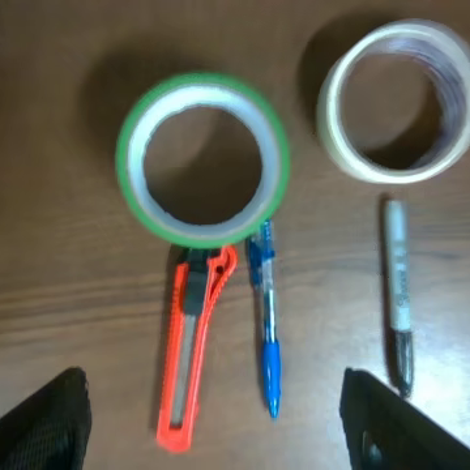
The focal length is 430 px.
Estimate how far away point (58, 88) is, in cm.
26.1
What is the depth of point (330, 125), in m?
0.247
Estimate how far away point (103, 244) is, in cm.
27.4
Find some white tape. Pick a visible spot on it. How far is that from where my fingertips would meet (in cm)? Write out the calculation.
Where the fingertips would meet: pixel (217, 389), depth: about 9.5 cm
White tape: pixel (421, 39), depth: about 24.9 cm
Ahead = object depth - fingertip depth = 24.9 - 9.5 = 15.4 cm
Right of the fingertips: about 12.0 cm
Down from the fingertips: about -15.0 cm
Distance = sqrt(ahead^2 + right^2 + down^2) = sqrt(15.4^2 + 12.0^2 + (-15.0)^2) = 24.6 cm
